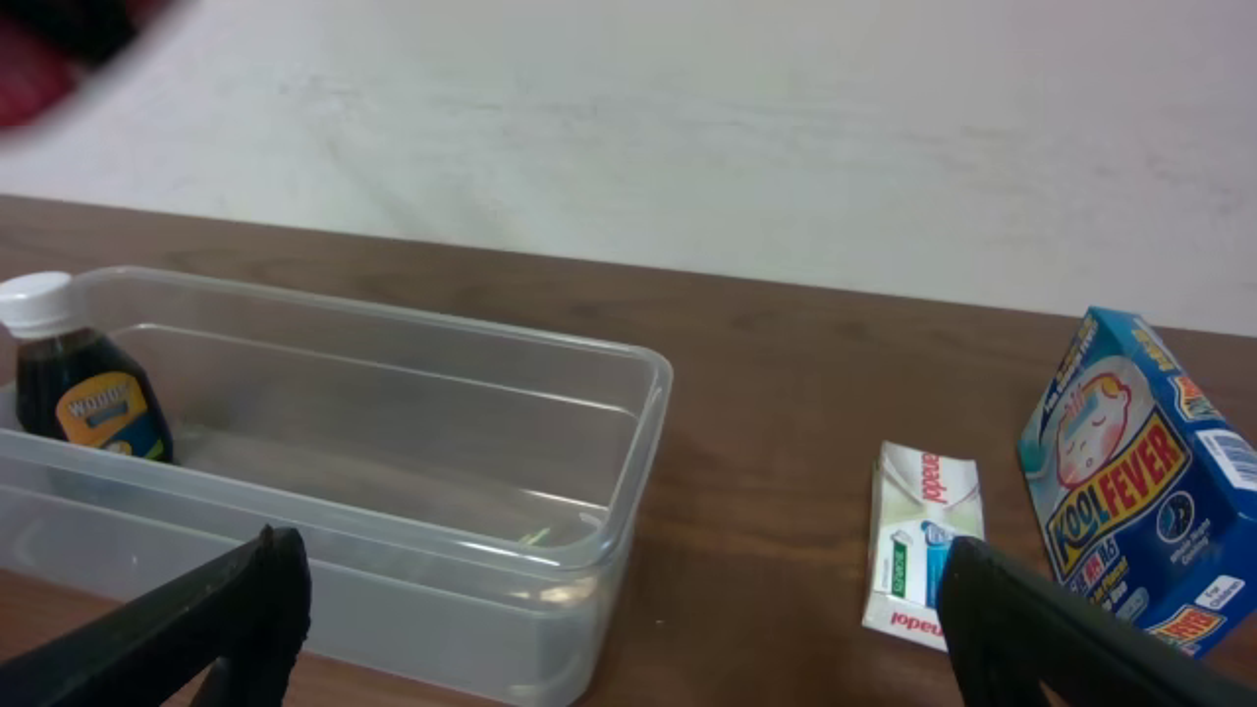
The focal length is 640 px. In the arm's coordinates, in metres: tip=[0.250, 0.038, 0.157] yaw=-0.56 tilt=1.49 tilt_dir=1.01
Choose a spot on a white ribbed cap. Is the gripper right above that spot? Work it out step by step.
White ribbed cap: pixel (36, 305)
Where the gripper would land: below the picture
Gap right in the picture ~ -0.261 m
Gap up in the picture ~ 0.185 m
Picture right, in the arm's axes = (cos(yaw), sin(yaw)) = (cos(-0.56), sin(-0.56)) = (0.847, -0.531)
Picture up, in the arm's axes = (-sin(yaw), cos(yaw)) = (0.531, 0.847)
Move = gap right * picture right + gap up * picture up = -0.261 * (0.847, -0.531) + 0.185 * (0.531, 0.847) = (-0.123, 0.295) m
New position = tip + move = (0.250, 0.038) + (-0.123, 0.295) = (0.127, 0.333) m
Length of the move = sqrt((-0.123)**2 + 0.295**2) = 0.320 m
Lined up (within 0.02 m)? 0.320 >= 0.02, so no
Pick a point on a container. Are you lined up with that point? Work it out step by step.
Container: pixel (425, 435)
Where the gripper would land: below the picture
Gap right in the picture ~ -0.110 m
Gap up in the picture ~ 0.217 m
Picture right, in the arm's axes = (cos(yaw), sin(yaw)) = (cos(-0.56), sin(-0.56)) = (0.847, -0.531)
Picture up, in the arm's axes = (-sin(yaw), cos(yaw)) = (0.531, 0.847)
Move = gap right * picture right + gap up * picture up = -0.110 * (0.847, -0.531) + 0.217 * (0.531, 0.847) = (0.022, 0.242) m
New position = tip + move = (0.250, 0.038) + (0.022, 0.242) = (0.272, 0.280) m
Length of the move = sqrt(0.022**2 + 0.242**2) = 0.243 m
Lined up (within 0.02 m)? 0.243 >= 0.02, so no
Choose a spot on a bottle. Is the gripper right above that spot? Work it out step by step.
Bottle: pixel (89, 405)
Where the gripper would land: below the picture
Gap right in the picture ~ -0.256 m
Gap up in the picture ~ 0.183 m
Picture right, in the arm's axes = (cos(yaw), sin(yaw)) = (cos(-0.56), sin(-0.56)) = (0.847, -0.531)
Picture up, in the arm's axes = (-sin(yaw), cos(yaw)) = (0.531, 0.847)
Move = gap right * picture right + gap up * picture up = -0.256 * (0.847, -0.531) + 0.183 * (0.531, 0.847) = (-0.120, 0.291) m
New position = tip + move = (0.250, 0.038) + (-0.120, 0.291) = (0.130, 0.329) m
Length of the move = sqrt((-0.120)**2 + 0.291**2) = 0.315 m
Lined up (within 0.02 m)? 0.315 >= 0.02, so no
